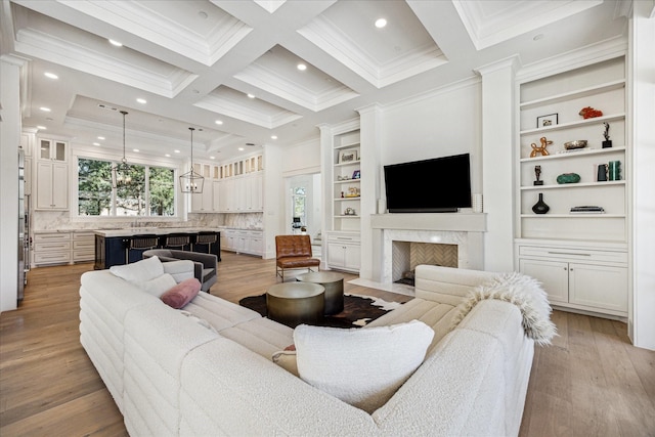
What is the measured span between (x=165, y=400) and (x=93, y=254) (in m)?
7.86

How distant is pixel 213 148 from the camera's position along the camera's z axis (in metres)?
8.27

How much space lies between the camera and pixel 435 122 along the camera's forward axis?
15.0 ft

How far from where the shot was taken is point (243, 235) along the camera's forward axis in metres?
8.42

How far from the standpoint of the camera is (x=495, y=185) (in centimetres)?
378

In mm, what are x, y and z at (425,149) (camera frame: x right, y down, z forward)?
(1576, -1106, 4691)

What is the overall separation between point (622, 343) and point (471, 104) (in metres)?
3.24

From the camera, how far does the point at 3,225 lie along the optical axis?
348 cm

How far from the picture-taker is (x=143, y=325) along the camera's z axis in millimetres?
1335

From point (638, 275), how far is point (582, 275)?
2.33 feet

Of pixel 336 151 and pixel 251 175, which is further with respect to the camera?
pixel 251 175

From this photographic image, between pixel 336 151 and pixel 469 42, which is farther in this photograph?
pixel 336 151

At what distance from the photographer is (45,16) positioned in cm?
318

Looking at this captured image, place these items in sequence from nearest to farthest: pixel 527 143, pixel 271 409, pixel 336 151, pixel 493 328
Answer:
pixel 271 409 → pixel 493 328 → pixel 527 143 → pixel 336 151

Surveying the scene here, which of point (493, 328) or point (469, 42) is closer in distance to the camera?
point (493, 328)

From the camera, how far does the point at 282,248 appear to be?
5.34 m

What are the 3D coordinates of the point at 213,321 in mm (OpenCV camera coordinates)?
(-813, 736, 2072)

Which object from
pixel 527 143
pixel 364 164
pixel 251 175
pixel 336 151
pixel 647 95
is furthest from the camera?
pixel 251 175

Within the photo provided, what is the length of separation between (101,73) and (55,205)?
4.63m

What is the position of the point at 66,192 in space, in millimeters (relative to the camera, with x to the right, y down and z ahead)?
(-6204, -607, 6902)

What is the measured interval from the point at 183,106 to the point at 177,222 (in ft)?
16.4

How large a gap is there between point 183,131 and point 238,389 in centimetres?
768

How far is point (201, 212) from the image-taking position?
920 cm
